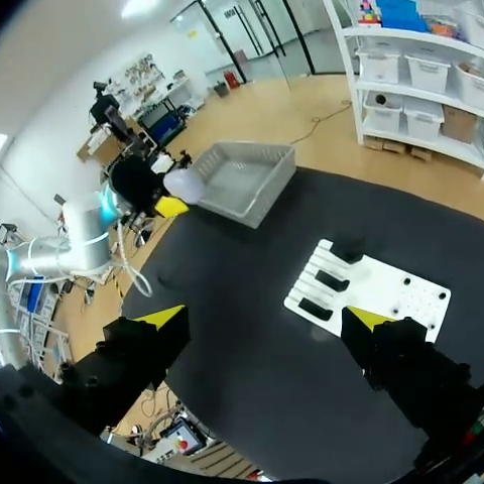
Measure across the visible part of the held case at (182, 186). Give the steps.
Real size ~ 3.6 cm
Opposite edges: (177, 197), (193, 169)
Apparent size = sqrt((193 - 177)**2 + (197 - 169)**2) = 32 px
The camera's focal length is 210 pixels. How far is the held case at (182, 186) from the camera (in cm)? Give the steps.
Depth = focal length * real size / apparent size = 210 * 3.6 / 32 = 23.6 cm
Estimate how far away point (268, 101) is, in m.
2.66
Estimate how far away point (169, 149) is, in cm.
307.6
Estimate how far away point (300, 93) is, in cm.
249.4
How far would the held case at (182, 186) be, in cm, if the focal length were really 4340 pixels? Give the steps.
Depth = focal length * real size / apparent size = 4340 * 3.6 / 32 = 488.2 cm
